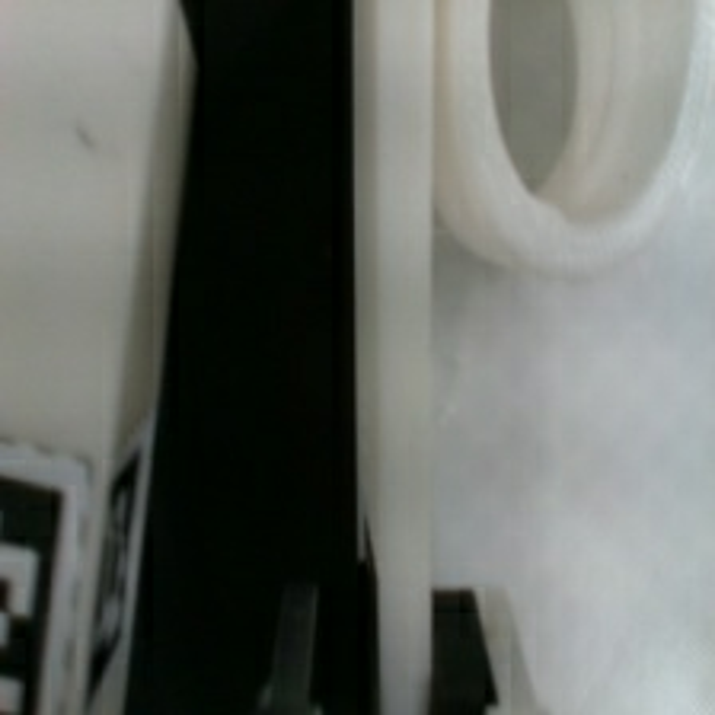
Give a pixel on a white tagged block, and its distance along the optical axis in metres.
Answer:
(49, 576), 0.065 metres

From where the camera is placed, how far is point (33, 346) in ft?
0.211

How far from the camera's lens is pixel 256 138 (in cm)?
9.8

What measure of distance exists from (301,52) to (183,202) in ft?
0.092

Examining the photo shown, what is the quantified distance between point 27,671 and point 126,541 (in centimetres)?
2.3

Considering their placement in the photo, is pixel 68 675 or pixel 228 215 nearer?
pixel 68 675

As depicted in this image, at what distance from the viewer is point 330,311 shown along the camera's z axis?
0.102 metres

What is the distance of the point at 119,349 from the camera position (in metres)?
0.066

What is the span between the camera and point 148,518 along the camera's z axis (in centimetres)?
9.8

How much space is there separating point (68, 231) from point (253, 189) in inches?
1.52

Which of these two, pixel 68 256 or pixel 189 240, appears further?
pixel 189 240

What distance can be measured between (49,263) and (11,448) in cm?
1.4

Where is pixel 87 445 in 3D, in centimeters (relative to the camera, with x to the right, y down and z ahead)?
(-3.6, 0.7, 6.6)

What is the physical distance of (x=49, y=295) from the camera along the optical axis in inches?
2.54

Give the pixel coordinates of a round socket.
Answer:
(576, 129)

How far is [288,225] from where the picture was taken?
10.0cm

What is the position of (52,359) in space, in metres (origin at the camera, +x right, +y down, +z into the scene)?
(-0.040, 0.001, 0.065)

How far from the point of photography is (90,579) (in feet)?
0.218
